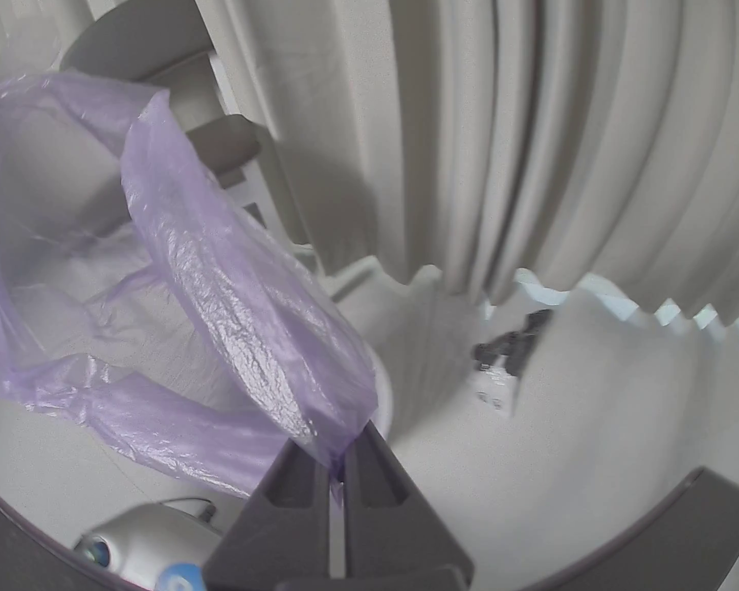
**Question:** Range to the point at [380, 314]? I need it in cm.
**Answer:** 64.3 cm.

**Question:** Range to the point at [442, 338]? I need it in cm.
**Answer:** 58.9 cm.

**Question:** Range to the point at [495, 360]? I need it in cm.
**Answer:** 45.4 cm.

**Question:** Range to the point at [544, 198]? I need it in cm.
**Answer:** 37.3 cm.

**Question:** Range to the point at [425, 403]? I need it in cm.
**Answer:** 51.1 cm.

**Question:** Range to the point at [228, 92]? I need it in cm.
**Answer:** 46.5 cm.

